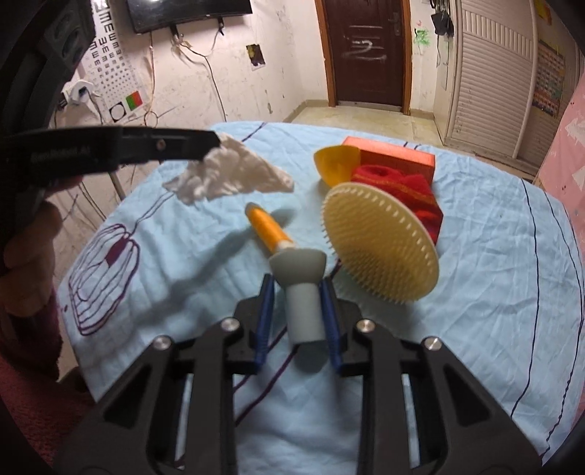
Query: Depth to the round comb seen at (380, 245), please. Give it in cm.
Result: That's 10.9 centimeters.
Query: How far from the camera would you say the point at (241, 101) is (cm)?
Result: 134.5 centimeters.
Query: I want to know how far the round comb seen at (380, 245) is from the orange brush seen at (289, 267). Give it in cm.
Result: approx 4.8 centimeters
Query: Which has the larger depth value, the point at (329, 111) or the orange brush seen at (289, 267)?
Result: It's the point at (329, 111).
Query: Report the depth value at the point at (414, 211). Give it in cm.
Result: Estimated at 14.1 centimeters.
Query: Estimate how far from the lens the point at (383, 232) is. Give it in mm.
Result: 104 millimeters.
